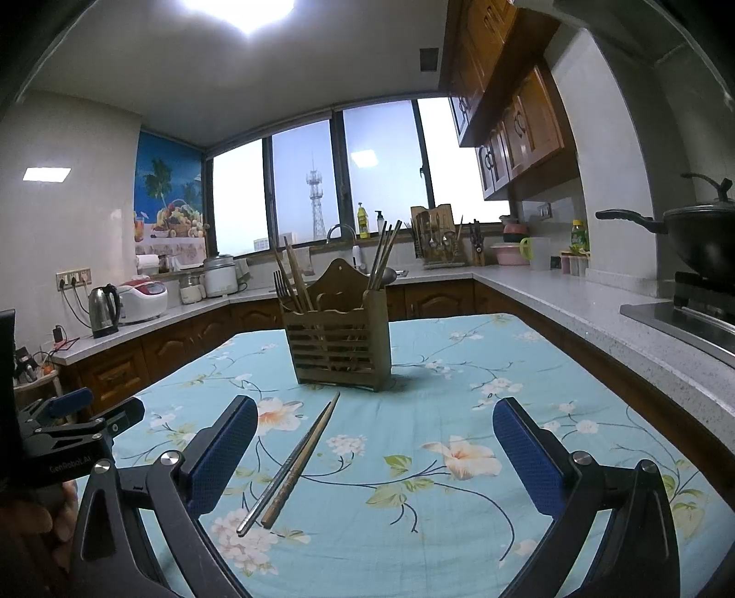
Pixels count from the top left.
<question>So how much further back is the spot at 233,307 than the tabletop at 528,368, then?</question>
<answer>123 centimetres</answer>
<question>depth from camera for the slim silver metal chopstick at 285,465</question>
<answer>24 centimetres</answer>
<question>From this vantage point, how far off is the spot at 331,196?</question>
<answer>210 centimetres</answer>
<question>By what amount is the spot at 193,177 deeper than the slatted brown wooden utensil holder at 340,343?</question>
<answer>158 centimetres</answer>
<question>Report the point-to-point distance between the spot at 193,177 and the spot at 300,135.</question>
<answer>106 centimetres</answer>
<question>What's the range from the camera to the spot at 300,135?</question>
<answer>203 centimetres</answer>
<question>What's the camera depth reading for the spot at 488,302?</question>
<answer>109 centimetres</answer>
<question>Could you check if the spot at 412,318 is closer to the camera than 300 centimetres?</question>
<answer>yes</answer>
